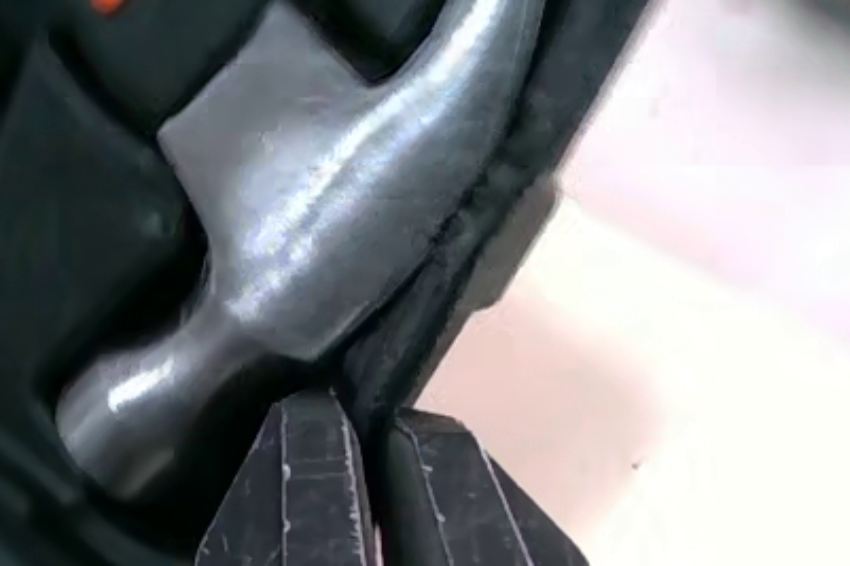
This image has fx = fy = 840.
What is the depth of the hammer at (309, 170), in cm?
10.4
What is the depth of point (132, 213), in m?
0.107
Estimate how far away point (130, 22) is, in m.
0.102
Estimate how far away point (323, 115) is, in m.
0.098
